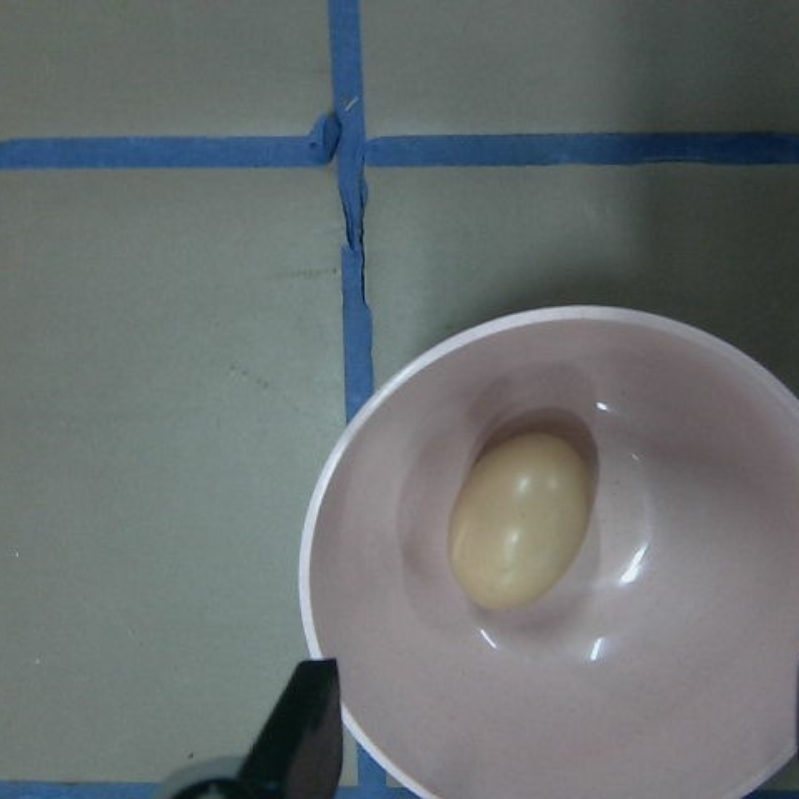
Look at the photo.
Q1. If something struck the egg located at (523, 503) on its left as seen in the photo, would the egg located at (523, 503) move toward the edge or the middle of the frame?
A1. the edge

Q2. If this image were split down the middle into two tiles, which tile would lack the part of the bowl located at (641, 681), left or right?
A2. left

